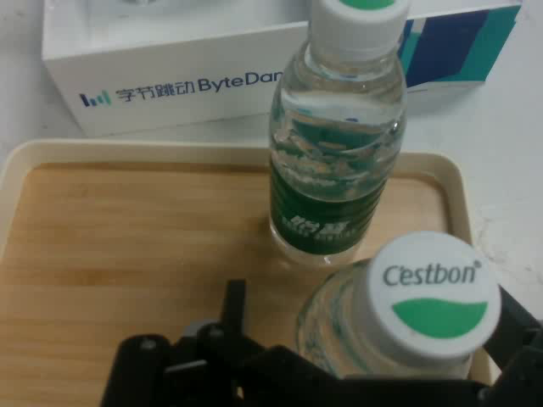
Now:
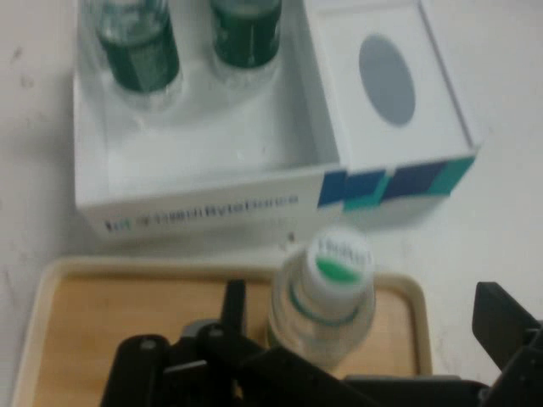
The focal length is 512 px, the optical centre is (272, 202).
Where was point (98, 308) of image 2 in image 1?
[74, 197]
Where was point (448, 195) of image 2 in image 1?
[483, 81]
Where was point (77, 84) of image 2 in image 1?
out of view
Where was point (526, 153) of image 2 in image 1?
out of view
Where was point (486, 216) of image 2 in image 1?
[529, 100]
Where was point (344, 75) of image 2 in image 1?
out of view
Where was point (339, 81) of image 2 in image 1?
out of view
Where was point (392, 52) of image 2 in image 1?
out of view
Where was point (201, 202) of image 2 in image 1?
[192, 64]
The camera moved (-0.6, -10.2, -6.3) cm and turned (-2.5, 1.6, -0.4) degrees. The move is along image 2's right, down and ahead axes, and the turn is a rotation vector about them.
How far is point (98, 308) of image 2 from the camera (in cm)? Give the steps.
Same point in image 1: (74, 197)
Lens distortion: small
Corrected for the turn = (74, 197) rotated by (2.5, -1.6, 0.4) degrees = (57, 173)
Shift in y = 173 - 308 = -135 px
Pixels from centre = 173 - 202 = -29 px
Depth = (focal length * move down - pixels from centre * move ahead) / shift = (512 * (-10.2) - (-29) * (-6.3)) / (-135) = (-5222.4 - 182.7) / (-135) = -5405.1 / (-135) = 40.0 cm
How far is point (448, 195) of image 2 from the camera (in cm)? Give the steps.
Same point in image 1: (483, 81)
Lens distortion: small
Corrected for the turn = (483, 81) rotated by (2.5, -1.6, 0.4) degrees = (470, 60)
Shift in y = 60 - 195 = -135 px
Pixels from centre = 60 - 202 = -142 px
Depth = (focal length * move down - pixels from centre * move ahead) / shift = (512 * (-10.2) - (-142) * (-6.3)) / (-135) = (-5222.4 - 894.6) / (-135) = -6117 / (-135) = 45.3 cm
